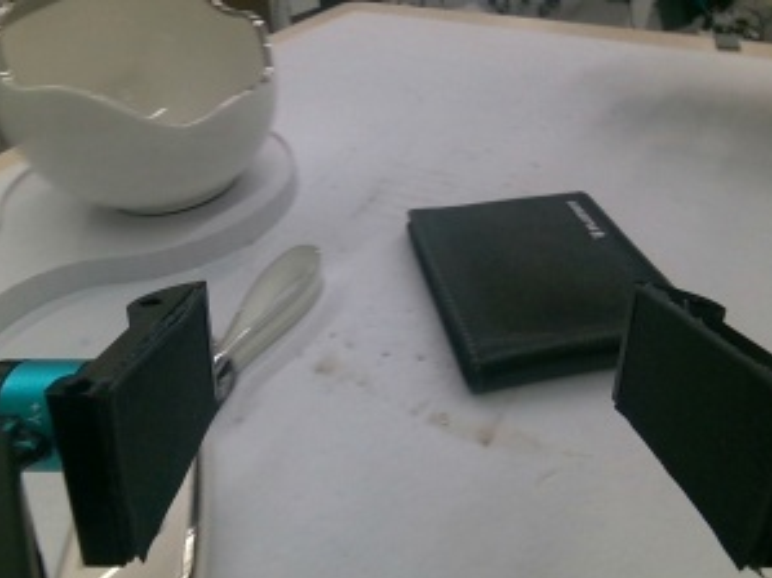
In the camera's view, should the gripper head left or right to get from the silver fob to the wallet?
Right.
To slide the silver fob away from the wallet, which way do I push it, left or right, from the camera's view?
Left.
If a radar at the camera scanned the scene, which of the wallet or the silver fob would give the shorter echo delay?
The silver fob.
